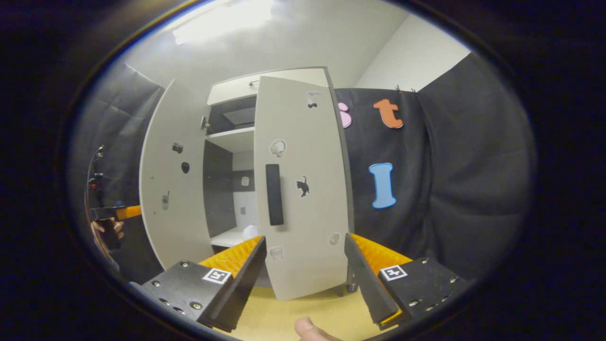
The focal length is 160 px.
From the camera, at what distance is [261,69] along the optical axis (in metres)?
1.457

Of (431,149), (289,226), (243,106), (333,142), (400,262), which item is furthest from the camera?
(431,149)

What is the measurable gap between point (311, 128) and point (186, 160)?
398mm

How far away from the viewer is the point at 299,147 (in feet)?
1.285

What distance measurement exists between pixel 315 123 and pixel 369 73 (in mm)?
2035

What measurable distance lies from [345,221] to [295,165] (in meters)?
0.239

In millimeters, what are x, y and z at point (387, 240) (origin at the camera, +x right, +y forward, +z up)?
(566, 821, -513)

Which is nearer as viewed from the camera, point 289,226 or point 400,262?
point 400,262

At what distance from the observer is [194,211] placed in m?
0.372

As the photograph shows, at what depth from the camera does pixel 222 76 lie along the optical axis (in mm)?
1354

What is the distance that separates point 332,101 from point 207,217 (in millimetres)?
640

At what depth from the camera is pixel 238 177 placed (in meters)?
0.720

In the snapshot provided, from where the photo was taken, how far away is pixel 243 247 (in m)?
0.113

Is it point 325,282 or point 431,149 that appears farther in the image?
point 431,149

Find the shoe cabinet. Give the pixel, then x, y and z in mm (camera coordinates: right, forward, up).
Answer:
[237,119], at (-330, 654, 309)

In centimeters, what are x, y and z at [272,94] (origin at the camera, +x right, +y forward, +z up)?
(-9.0, 37.2, 25.9)

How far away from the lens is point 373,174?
866mm

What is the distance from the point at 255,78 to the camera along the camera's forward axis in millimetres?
503
